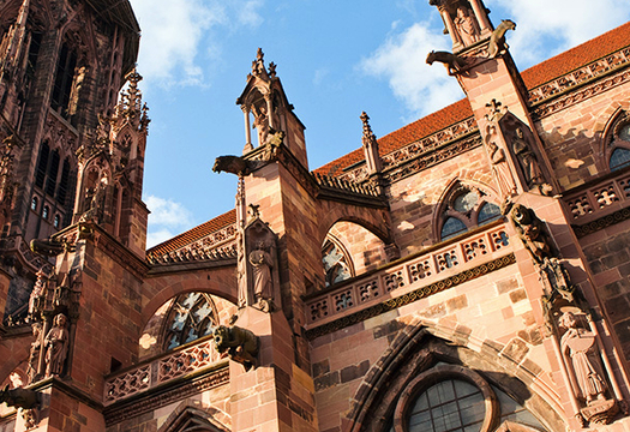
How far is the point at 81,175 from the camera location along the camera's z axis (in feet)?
50.7

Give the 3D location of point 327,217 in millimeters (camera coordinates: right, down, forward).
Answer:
(194, 27, 13298)

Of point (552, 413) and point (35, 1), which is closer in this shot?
point (552, 413)

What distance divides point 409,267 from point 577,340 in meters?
3.08

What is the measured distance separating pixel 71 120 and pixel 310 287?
79.8 ft

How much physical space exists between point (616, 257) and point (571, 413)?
7.34 ft

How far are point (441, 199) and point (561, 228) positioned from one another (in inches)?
251

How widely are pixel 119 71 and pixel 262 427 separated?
103 ft

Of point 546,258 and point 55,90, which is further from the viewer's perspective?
point 55,90

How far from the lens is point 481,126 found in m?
10.9

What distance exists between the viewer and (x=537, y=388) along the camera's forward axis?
8845 mm

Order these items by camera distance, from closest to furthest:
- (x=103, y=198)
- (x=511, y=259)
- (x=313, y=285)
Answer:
(x=511, y=259) → (x=313, y=285) → (x=103, y=198)

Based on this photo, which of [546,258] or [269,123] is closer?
[546,258]

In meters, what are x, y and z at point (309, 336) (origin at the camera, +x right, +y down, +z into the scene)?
(-0.09, 1.64, 10.81)

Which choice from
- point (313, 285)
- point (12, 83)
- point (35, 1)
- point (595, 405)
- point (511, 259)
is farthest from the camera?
point (35, 1)

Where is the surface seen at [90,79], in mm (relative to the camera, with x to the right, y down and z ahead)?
(-10239, -6210, 35227)

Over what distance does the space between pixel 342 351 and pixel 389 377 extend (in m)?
0.78

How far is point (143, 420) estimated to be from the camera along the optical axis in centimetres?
1147

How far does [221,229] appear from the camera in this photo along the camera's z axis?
20082mm

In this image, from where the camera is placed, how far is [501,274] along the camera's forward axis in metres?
9.85

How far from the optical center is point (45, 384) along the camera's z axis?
11.2 meters

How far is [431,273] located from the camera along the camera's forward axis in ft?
34.1

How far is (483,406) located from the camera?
9156 mm
